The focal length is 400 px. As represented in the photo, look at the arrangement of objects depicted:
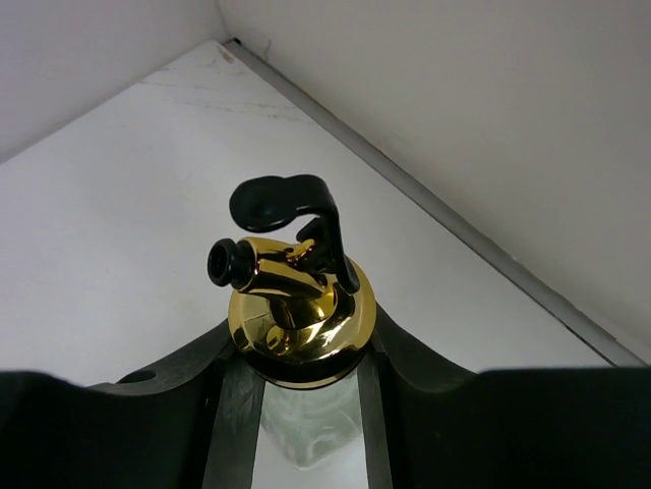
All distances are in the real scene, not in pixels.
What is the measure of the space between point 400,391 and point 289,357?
4.7 cm

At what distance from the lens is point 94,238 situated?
0.457 m

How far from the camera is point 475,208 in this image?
0.398 m

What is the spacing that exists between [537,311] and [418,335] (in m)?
0.112

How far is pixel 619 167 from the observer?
254 millimetres

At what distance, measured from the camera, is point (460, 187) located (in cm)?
39.7

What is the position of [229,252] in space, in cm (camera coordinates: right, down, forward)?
(-2.2, 0.1, 9.0)

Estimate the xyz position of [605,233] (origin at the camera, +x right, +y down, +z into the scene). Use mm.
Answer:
(206, -10, 295)

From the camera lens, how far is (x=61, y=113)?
1.810ft

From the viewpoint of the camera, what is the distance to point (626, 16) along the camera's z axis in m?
0.202

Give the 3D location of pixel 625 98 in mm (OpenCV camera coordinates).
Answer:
(169, -85, 226)

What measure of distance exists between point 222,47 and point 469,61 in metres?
0.430

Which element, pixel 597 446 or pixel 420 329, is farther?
pixel 420 329

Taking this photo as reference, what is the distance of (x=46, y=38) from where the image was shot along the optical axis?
0.487 m

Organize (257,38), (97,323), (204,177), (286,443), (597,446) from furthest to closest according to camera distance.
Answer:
(257,38)
(204,177)
(97,323)
(286,443)
(597,446)

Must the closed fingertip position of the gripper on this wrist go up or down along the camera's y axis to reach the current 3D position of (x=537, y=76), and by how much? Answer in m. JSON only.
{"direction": "up", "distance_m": 0.130}

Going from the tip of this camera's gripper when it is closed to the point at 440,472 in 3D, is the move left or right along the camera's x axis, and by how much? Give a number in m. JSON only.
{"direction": "right", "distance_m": 0.020}

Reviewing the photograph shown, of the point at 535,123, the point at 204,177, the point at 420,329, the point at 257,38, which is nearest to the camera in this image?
the point at 535,123

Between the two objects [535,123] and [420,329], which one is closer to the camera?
[535,123]

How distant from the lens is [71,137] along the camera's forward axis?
1.767ft

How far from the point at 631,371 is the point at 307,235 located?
7.5 cm

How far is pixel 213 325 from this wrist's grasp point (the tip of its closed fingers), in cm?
27.3

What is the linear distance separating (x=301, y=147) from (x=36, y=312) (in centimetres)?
34.2

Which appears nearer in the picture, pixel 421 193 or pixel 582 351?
pixel 582 351

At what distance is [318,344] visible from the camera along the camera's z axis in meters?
0.105

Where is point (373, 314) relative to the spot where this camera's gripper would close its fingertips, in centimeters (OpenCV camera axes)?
(1.8, -0.1, -3.7)

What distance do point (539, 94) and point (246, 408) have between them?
27.1 cm
